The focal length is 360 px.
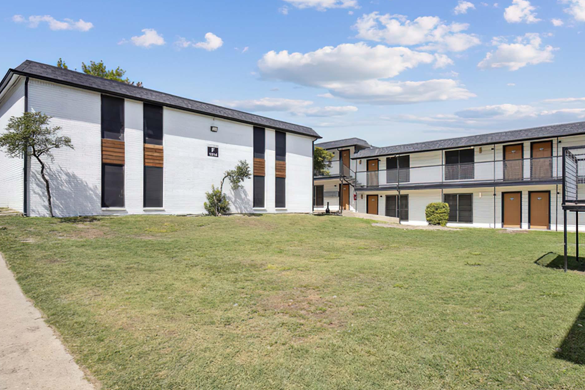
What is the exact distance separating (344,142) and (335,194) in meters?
4.57

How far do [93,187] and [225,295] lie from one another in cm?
1237

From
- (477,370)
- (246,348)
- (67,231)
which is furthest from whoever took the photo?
(67,231)

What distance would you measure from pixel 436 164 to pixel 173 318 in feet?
73.8

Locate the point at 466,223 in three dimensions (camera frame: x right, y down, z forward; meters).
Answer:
(11.43, 1.87, 22.53)

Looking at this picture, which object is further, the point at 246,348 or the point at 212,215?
the point at 212,215

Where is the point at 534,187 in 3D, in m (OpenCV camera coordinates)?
(13.90, -0.40, 19.59)

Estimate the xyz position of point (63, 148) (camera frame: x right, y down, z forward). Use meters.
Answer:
(-9.08, -1.81, 15.19)

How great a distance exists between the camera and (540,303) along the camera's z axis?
5206 millimetres

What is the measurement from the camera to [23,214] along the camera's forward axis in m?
14.5

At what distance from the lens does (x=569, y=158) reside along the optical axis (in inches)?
312

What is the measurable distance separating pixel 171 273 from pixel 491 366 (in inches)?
237

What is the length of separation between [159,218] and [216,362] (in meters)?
13.1

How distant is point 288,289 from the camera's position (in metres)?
6.33

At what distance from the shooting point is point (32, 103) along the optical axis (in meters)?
14.6

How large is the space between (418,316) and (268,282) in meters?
3.01

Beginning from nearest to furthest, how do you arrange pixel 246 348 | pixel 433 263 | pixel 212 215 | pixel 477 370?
pixel 477 370, pixel 246 348, pixel 433 263, pixel 212 215

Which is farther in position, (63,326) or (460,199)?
(460,199)

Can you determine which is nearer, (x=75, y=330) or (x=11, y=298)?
(x=75, y=330)

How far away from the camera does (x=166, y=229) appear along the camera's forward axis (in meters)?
13.4

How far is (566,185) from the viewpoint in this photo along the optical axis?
7611mm

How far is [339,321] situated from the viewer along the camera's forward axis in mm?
4736

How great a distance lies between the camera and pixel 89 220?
561 inches
